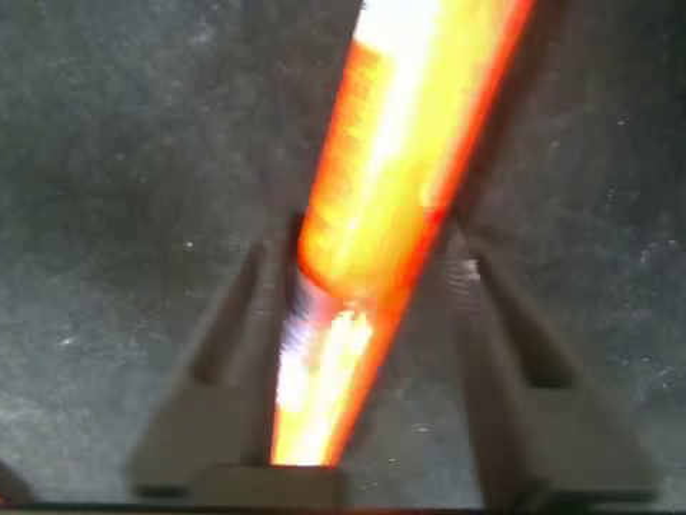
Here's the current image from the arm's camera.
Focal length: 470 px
Quick one: depth of the sausage stick seen at x=402, y=186?
A) 29.9 centimeters
B) 9.4 centimeters
C) 16.7 centimeters
D) 53.5 centimeters
Answer: B)
Which one is closer to the lens, pixel x=296, y=441 or pixel x=313, y=172, in this image?
A) pixel x=296, y=441
B) pixel x=313, y=172
Answer: B)
Is pixel x=386, y=173 more than 20 centimeters from where the picture was taken?
A) Yes
B) No
Answer: B)
Estimate how far from the lens pixel x=292, y=265 is.
A) 1.5 centimeters
B) 11.4 centimeters
C) 2.9 centimeters
D) 5.8 centimeters
Answer: B)
